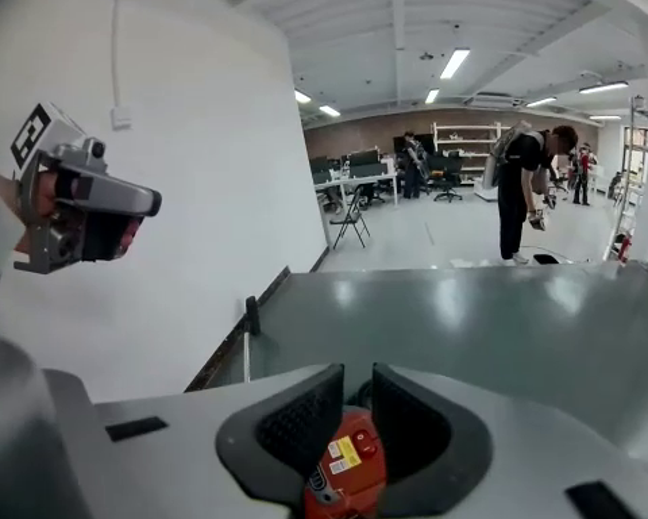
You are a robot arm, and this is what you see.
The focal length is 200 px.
farther from viewpoint the spot at pixel (211, 330) vs the dark floor at (494, 315) ... The spot at pixel (211, 330).
Euclidean distance the spot at pixel (303, 175) to the dark floor at (494, 315) ... 2.3m.
camera range to the spot at pixel (303, 175) ... 2.3m.
dist the spot at pixel (400, 256) to the spot at pixel (396, 99) ... 5.0m.
camera range to the spot at pixel (213, 357) ... 1.1m.
